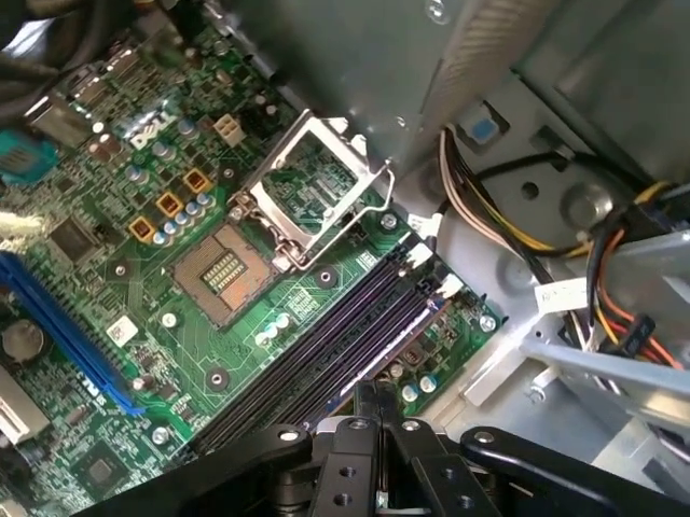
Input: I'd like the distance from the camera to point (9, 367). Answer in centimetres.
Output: Around 21.3 centimetres.
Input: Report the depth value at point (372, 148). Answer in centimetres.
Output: Around 19.9 centimetres.
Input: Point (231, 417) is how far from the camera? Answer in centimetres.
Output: Around 20.6 centimetres.
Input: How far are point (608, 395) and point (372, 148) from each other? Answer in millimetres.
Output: Around 150 millimetres.
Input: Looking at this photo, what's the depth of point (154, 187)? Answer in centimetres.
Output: Around 22.3 centimetres.
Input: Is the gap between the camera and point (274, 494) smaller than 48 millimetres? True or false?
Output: False.
